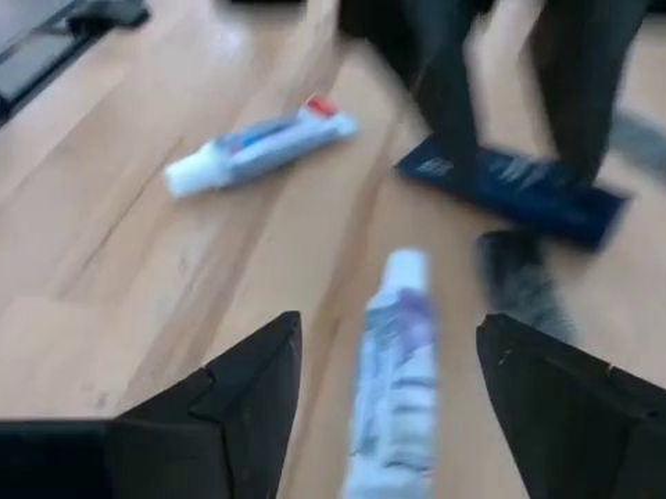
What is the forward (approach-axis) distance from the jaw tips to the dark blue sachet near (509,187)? 10 centimeters.
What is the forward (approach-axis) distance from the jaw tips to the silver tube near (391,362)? 3 centimeters.
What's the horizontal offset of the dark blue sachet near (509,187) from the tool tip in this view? Right by 6 centimeters.
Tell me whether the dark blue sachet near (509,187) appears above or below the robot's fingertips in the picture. Above.
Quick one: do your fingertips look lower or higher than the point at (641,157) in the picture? Lower.
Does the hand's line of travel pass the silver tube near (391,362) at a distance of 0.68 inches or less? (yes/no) No.
